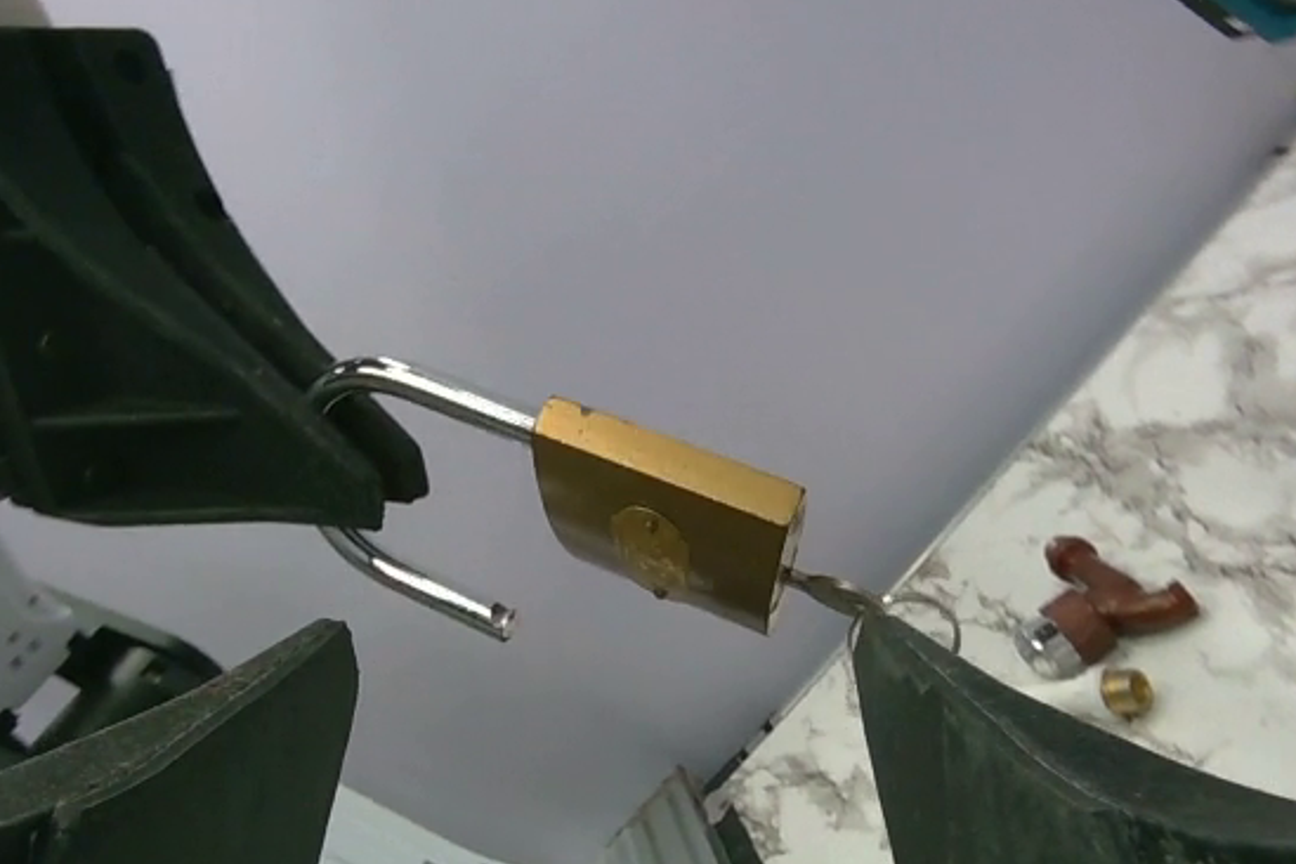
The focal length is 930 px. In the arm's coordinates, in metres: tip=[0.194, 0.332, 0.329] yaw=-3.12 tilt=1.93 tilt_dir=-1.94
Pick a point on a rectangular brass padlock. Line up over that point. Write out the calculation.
Rectangular brass padlock: at (645, 504)
Where the gripper would land: below the image
Error right in the image: about 0.015 m
Error up in the image: about 0.023 m
Image right, in the arm's axes = (cos(yaw), sin(yaw)) = (cos(-3.12), sin(-3.12)) = (-1.000, -0.022)
Image up, in the arm's axes = (-sin(yaw), cos(yaw)) = (0.022, -1.000)
Move = error right * image right + error up * image up = 0.015 * (-1.000, -0.022) + 0.023 * (0.022, -1.000) = (-0.014, -0.023) m
Target = tip + move = (0.194, 0.332) + (-0.014, -0.023) = (0.180, 0.309) m
Length of the move = sqrt((-0.014)^2 + (-0.023)^2) = 0.027 m
Lined up already (within 0.02 m)? 0.027 >= 0.02, so no
